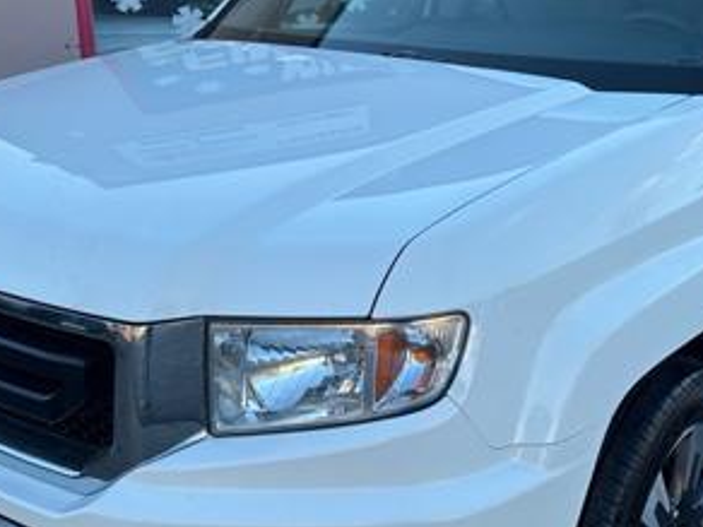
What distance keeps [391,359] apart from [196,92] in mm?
1159

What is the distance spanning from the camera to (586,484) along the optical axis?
211 centimetres

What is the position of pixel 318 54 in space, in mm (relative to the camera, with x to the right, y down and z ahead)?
(-82, -551, 3202)

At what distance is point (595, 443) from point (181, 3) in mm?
5815

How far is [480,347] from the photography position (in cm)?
194

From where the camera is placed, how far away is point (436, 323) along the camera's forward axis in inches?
75.9

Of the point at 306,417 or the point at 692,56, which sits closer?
the point at 306,417

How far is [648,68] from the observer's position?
108 inches

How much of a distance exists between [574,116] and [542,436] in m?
0.77

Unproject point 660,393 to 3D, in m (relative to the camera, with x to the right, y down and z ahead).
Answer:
(0.62, 0.26, 2.37)

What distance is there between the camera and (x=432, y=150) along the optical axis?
7.53ft

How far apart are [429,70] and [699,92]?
0.65 m

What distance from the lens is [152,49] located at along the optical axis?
11.7 ft

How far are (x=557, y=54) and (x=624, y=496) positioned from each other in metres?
1.17

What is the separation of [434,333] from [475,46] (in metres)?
1.32

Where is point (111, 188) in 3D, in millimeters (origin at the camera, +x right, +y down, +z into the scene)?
(-426, -134, 2221)

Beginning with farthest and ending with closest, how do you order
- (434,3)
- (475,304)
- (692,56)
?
(434,3)
(692,56)
(475,304)

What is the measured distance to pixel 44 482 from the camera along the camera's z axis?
216 cm

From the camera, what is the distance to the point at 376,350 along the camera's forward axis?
1.93 meters

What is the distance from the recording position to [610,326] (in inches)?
83.7

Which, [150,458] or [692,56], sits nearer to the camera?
[150,458]

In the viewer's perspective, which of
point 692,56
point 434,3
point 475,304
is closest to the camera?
point 475,304
